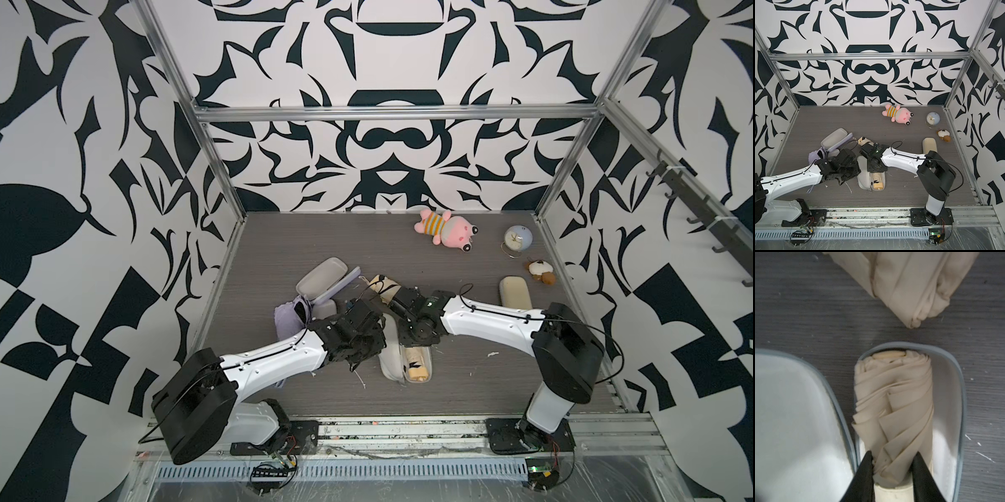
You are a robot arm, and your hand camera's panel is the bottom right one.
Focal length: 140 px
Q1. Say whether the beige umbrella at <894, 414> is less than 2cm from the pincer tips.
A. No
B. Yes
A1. A. No

